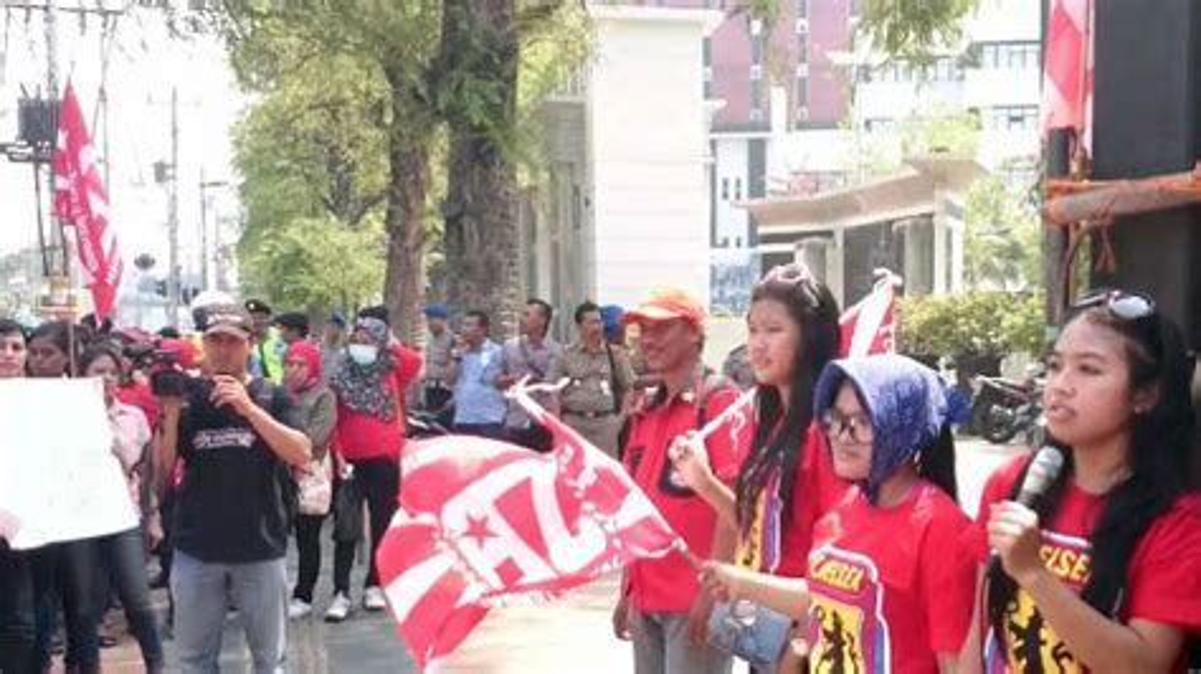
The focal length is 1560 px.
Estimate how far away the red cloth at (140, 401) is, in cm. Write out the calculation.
Opposite edges: (119, 385), (157, 423)
Actual size ~ 27.4 cm
Size in pixels = sqrt((157 - 119)**2 + (423 - 385)**2) = 54 px
Depth = focal length * actual size / size in pixels = 1560 * 27.4 / 54 = 791.6 cm
